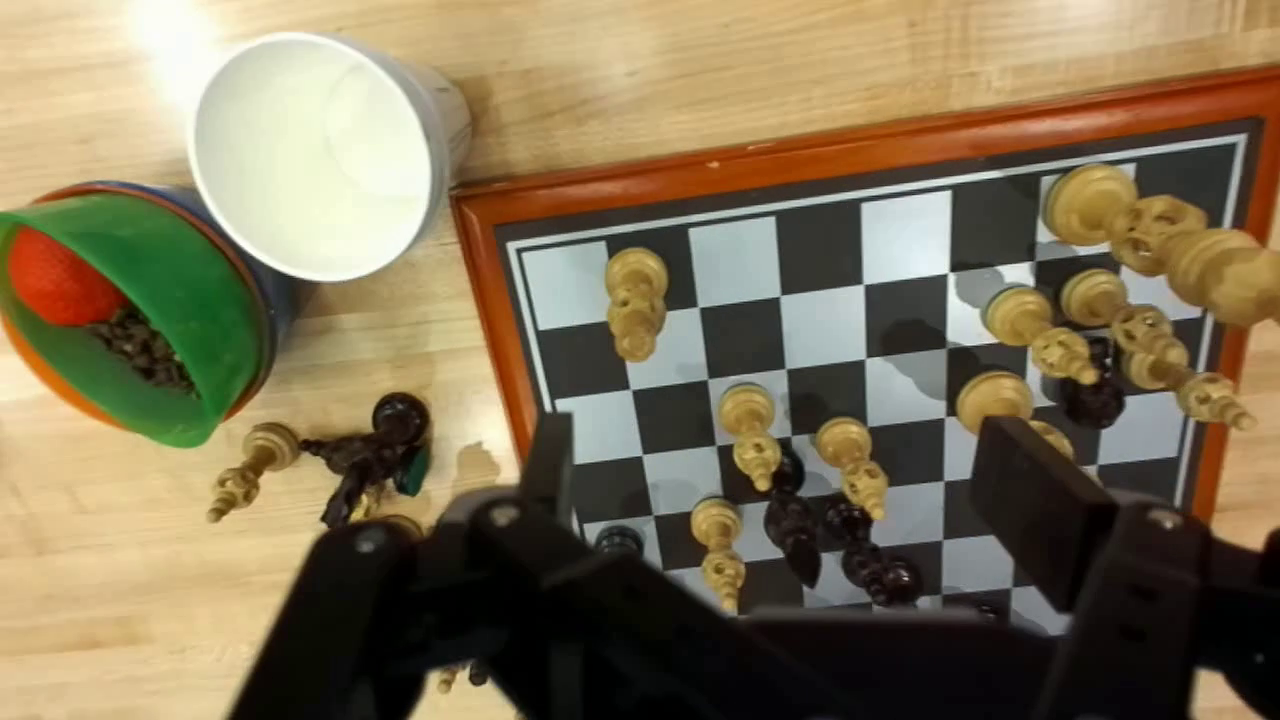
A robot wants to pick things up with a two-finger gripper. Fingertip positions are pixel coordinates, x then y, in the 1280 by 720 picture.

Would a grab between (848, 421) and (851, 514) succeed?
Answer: Yes

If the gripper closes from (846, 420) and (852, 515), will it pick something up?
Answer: Yes

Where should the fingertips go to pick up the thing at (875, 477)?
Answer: [[829, 491], [888, 448]]

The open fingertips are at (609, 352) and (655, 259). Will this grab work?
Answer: Yes

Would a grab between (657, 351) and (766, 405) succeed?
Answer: No

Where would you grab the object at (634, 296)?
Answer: [[582, 304], [688, 313]]

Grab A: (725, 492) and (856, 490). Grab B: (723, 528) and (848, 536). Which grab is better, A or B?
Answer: B

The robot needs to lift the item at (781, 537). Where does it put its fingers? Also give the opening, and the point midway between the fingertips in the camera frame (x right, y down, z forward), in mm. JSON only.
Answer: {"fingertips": [[743, 523], [830, 523]], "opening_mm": 42, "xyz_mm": [70, 79, 357]}

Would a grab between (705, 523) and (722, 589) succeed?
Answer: Yes

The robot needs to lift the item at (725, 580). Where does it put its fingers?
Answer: [[689, 534], [757, 576]]

